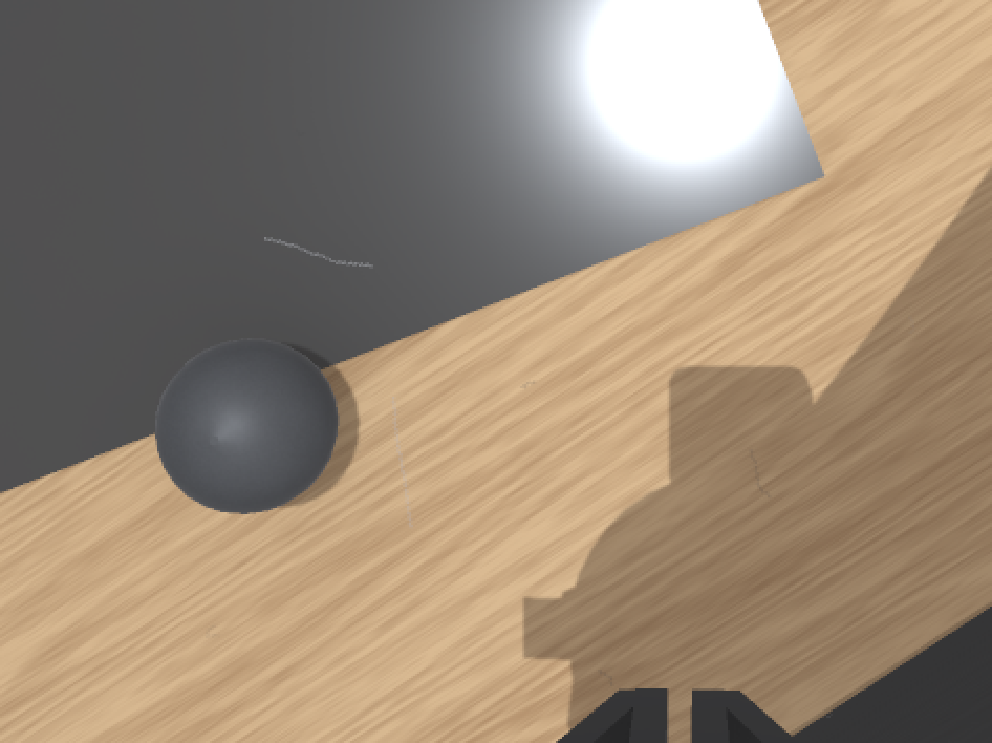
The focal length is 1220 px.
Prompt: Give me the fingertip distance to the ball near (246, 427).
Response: 18.3 cm

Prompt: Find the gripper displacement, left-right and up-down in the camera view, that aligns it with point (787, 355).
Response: 2.8 cm right and 2.3 cm up

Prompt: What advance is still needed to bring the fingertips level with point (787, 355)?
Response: 19.3 cm

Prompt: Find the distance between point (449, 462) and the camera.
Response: 32.5 cm

